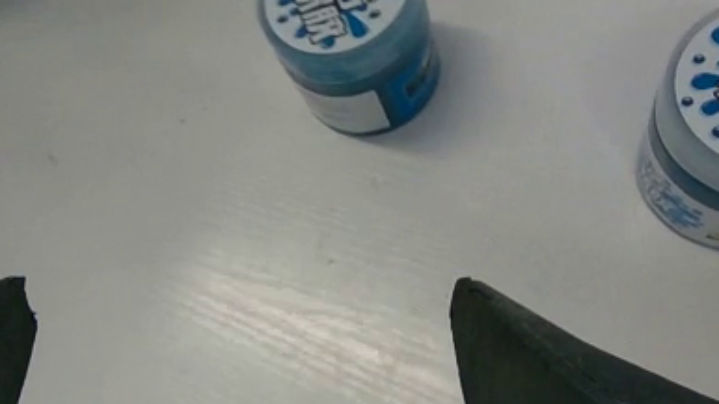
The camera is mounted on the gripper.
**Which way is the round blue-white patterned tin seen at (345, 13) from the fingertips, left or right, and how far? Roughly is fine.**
0.03 m to the right.

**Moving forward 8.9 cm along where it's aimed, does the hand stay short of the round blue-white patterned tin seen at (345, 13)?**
Yes.

